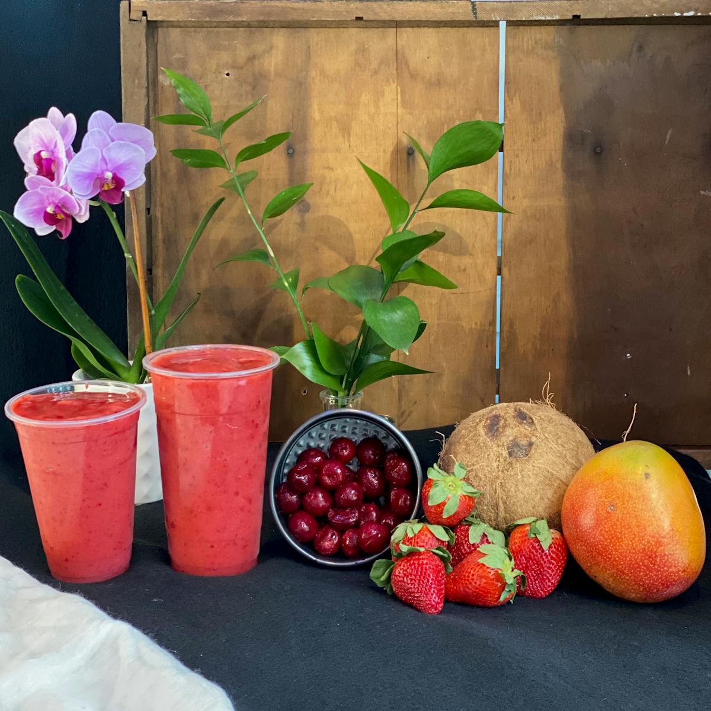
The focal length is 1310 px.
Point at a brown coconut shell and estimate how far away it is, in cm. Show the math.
Location: (518, 459)
Opposite edges: (439, 456), (584, 462)
Size in pixels = √((584 - 439)² + (462 - 456)²) = 145 px
Actual size ≈ 10.9 cm
Distance = focal length × actual size / size in pixels = 1310 × 10.9 / 145 = 98.5 cm
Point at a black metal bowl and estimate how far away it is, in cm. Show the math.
Location: (323, 440)
Opposite edges: (290, 544), (365, 412)
Size in pixels = √((365 - 290)² + (544 - 412)²) = 152 px
Actual size ≈ 11.5 cm
Distance = focal length × actual size / size in pixels = 1310 × 11.5 / 152 = 99.1 cm
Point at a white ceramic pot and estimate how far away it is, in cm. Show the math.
Location: (144, 449)
Opposite edges: (83, 371), (159, 500)
Size in pixels = √((159 - 83)² + (500 - 371)²) = 150 px
Actual size ≈ 12.3 cm
Distance = focal length × actual size / size in pixels = 1310 × 12.3 / 150 = 107.4 cm
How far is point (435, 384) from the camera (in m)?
1.25
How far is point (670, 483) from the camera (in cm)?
90.9
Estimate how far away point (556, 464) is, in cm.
97.7
